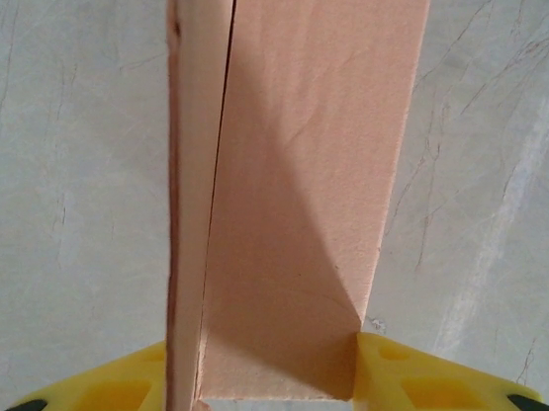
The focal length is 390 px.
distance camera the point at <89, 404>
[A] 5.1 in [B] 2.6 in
B
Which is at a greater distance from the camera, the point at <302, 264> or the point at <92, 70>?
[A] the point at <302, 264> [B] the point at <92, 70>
B
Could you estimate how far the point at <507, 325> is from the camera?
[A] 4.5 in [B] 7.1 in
B
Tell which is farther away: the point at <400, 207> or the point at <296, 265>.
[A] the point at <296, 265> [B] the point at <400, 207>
B
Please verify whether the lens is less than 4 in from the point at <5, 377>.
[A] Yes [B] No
B
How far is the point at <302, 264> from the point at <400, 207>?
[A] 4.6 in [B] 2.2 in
A
